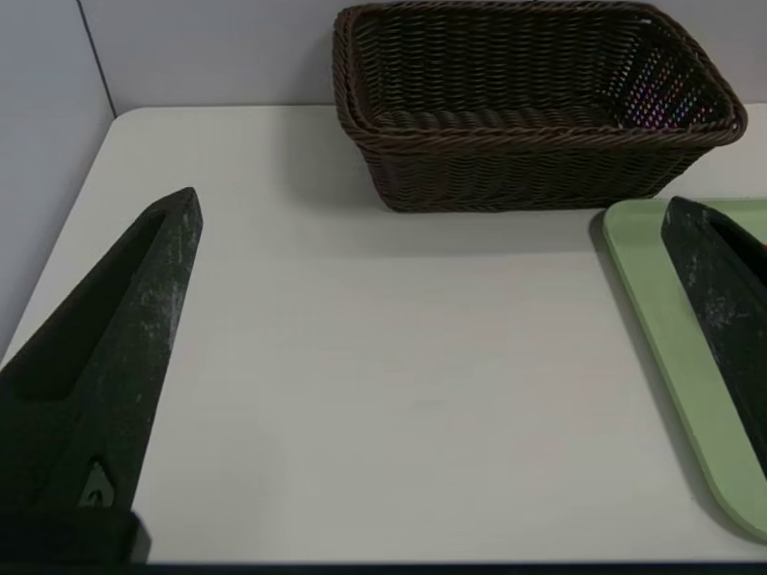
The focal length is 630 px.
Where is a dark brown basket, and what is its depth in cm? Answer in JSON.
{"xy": [523, 106], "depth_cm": 60.2}
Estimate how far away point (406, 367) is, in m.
0.402
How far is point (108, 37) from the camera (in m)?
0.569
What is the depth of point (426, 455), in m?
0.360
